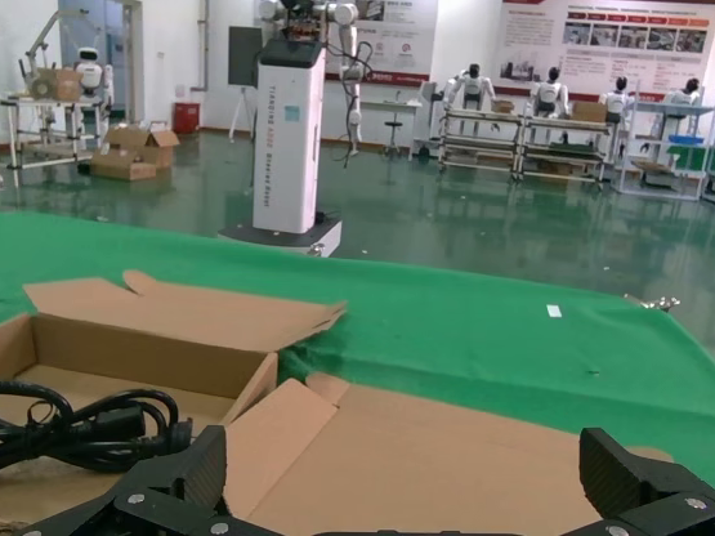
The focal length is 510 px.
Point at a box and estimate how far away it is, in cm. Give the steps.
Location: (586, 111)
Opposite edges: (572, 110), (605, 113)
Span in the image = sqrt((605 - 572)**2 + (113 - 110)**2) = 33 px
True span ~ 36.2 cm
Depth = focal length * true span / span in the image = 510 * 36.2 / 33 = 559.5 cm
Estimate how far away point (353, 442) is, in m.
0.40
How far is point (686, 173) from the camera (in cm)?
535.8
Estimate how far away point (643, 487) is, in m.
0.12
